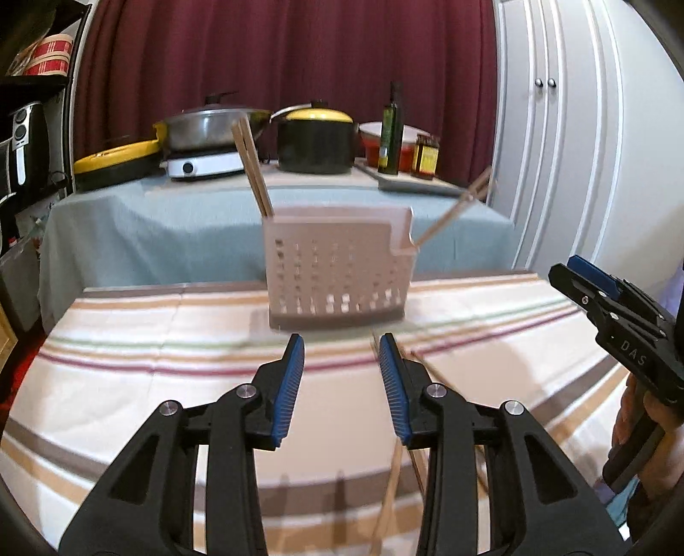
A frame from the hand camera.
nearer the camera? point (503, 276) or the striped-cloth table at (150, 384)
the striped-cloth table at (150, 384)
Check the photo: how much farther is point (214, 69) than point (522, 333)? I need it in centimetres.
34.3 cm
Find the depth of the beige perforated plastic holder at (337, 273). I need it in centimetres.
30.0 cm
